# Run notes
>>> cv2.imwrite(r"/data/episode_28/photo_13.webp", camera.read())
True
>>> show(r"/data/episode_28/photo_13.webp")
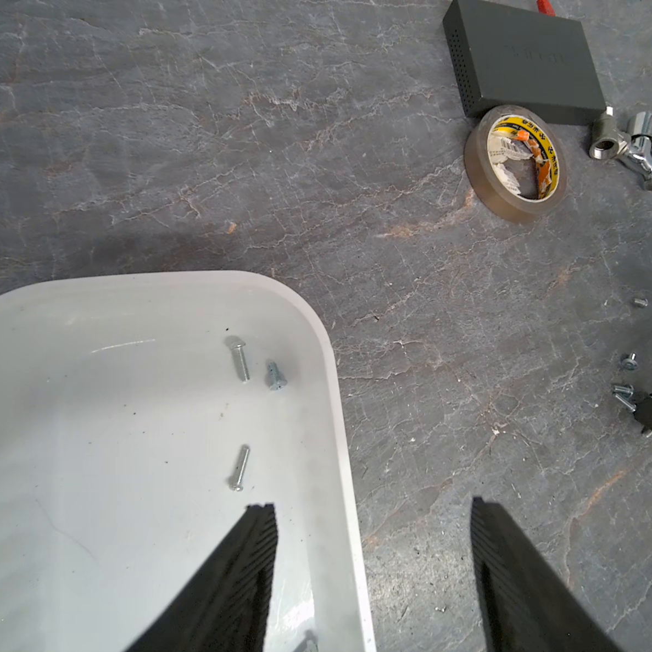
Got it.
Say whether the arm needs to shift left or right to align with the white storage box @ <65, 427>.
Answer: left
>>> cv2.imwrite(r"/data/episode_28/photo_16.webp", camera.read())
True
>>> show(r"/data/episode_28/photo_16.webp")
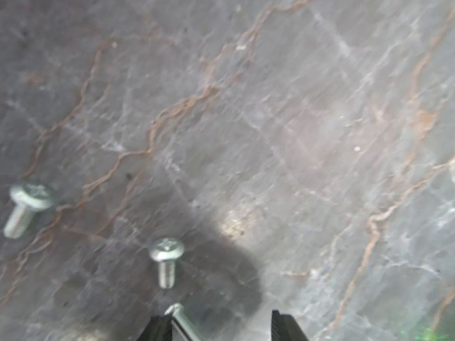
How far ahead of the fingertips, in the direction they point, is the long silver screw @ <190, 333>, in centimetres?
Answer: 0.5
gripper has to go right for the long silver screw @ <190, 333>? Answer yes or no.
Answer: No.
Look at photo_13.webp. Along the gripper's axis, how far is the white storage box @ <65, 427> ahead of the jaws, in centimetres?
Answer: 9.0
